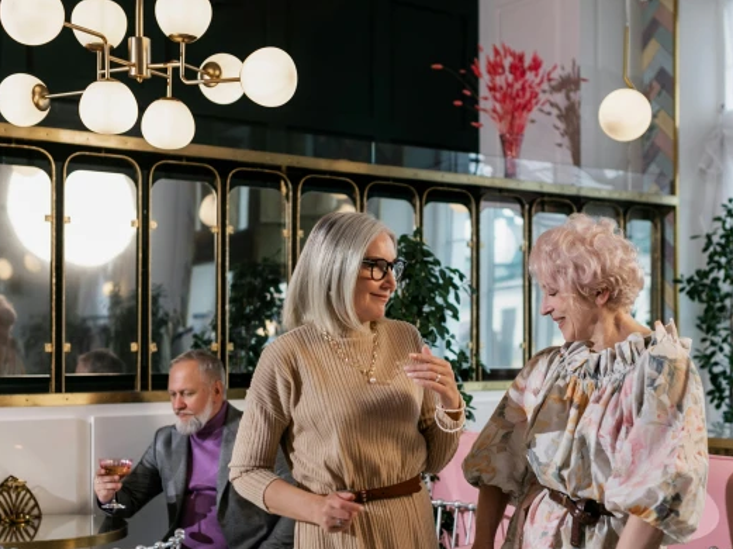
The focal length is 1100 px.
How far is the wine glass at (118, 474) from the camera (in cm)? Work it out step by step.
Edge pixels: (114, 459), (114, 512)
Actual span ~ 18.9 cm
Span in pixels = 512 - 459 = 53 px
Distance = focal length * actual span / span in pixels = 1100 * 18.9 / 53 = 392.3 cm
